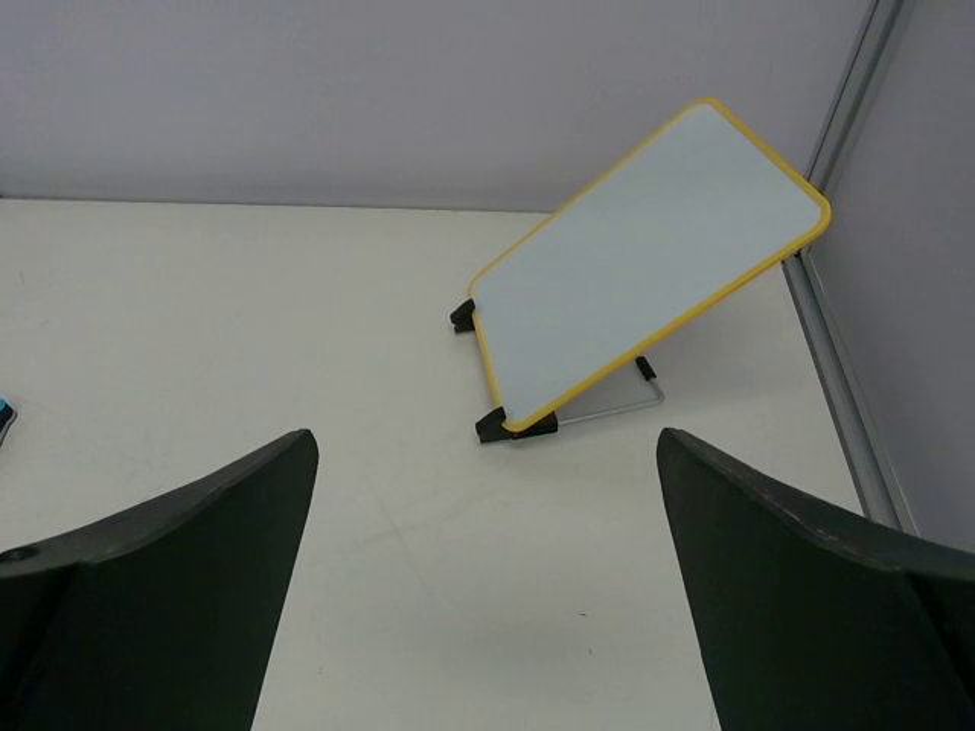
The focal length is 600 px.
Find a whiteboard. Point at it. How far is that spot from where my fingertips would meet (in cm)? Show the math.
Where the fingertips would meet: at (483, 443), depth ≈ 14.9 cm
Whiteboard: at (648, 259), depth ≈ 48.2 cm
Ahead = object depth − fingertip depth = 48.2 − 14.9 = 33.3 cm
Right of the fingertips ≈ 13.0 cm
Down from the fingertips ≈ -11.0 cm
Total distance = √(ahead² + right² + down²) = √(33.3² + 13.0² + (-11.0)²) = 37.4 cm
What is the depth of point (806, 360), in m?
0.581
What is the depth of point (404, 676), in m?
0.406
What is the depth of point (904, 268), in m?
0.543
